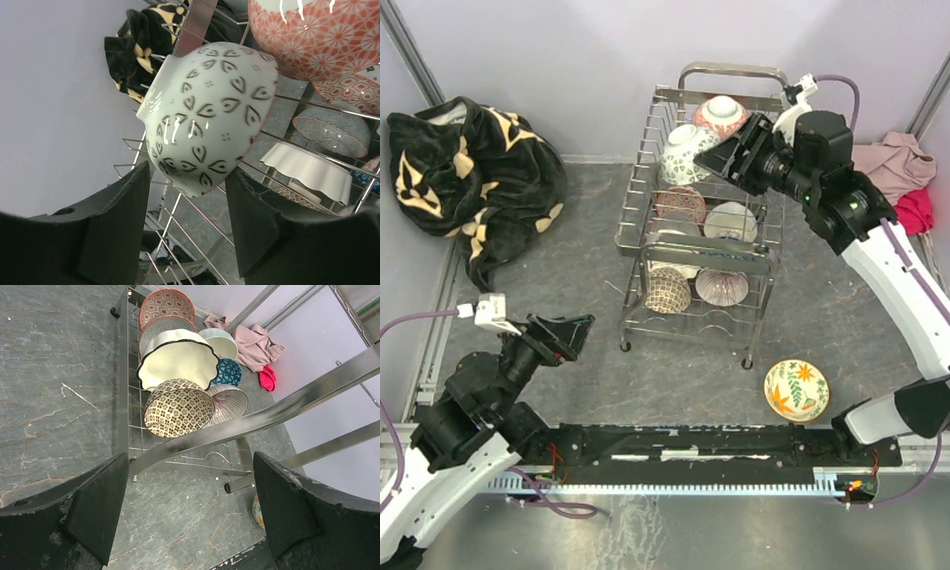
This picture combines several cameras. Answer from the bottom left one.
The straight-line distance between the gripper tips and the brown lattice bowl seen at <178, 408> is 9.6 in.
The straight-line distance between the gripper tips and the scalloped white bowl seen at <178, 359> is 10.6 in.
